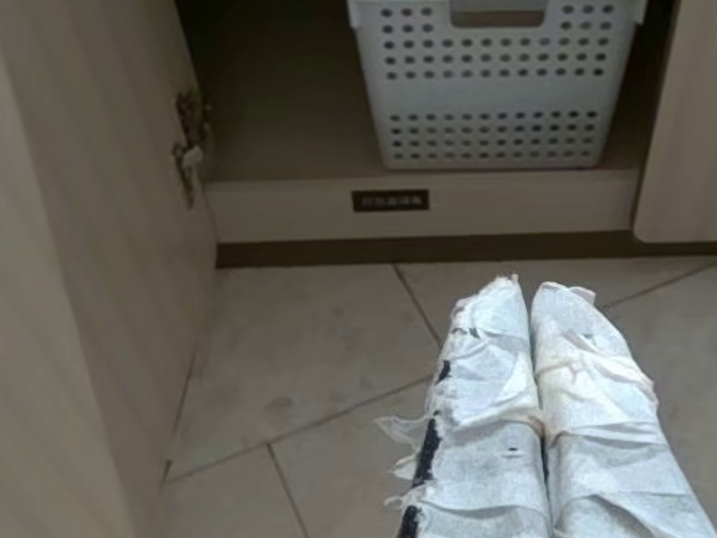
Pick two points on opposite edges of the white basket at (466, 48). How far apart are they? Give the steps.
Actual span ≈ 24.2 cm
Opposite edges: (363, 68), (643, 15)
Span in the image = √((643 − 363)² + (68 − 15)²) = 285 px
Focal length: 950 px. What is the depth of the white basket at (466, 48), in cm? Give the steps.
Depth = focal length × actual span / span in the image = 950 × 24.2 / 285 = 80.7 cm
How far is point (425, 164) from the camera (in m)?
0.928
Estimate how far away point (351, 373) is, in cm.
89.1
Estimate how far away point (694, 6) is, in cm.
69.5
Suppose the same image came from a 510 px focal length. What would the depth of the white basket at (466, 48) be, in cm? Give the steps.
Depth = focal length × actual span / span in the image = 510 × 24.2 / 285 = 43.3 cm
